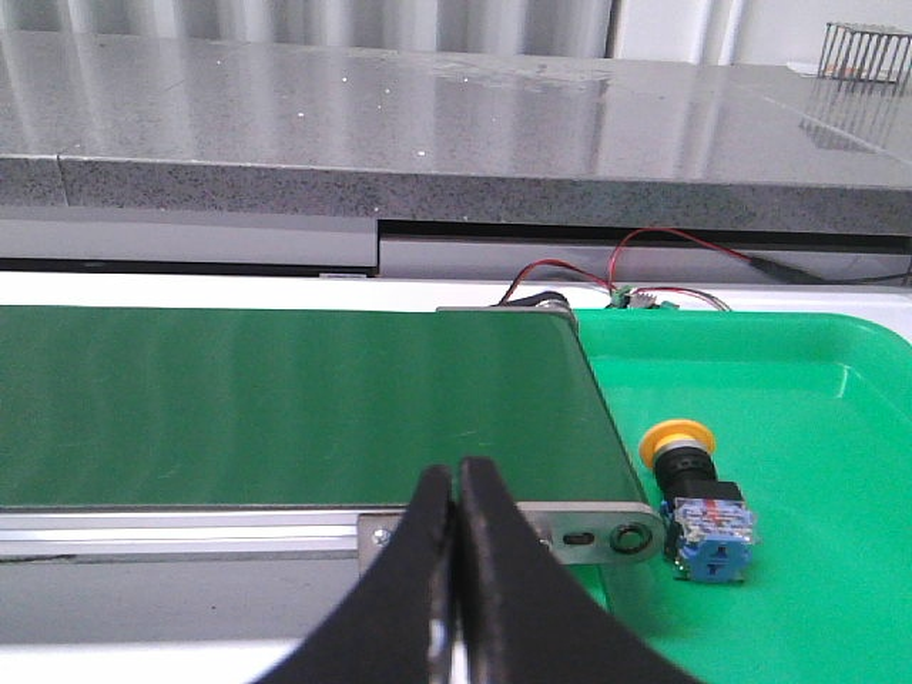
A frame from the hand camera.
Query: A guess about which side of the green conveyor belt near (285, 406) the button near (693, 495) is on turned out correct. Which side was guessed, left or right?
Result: right
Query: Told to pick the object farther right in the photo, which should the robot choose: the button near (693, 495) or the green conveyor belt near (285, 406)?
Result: the button
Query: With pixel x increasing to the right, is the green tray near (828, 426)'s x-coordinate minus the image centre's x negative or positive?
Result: positive
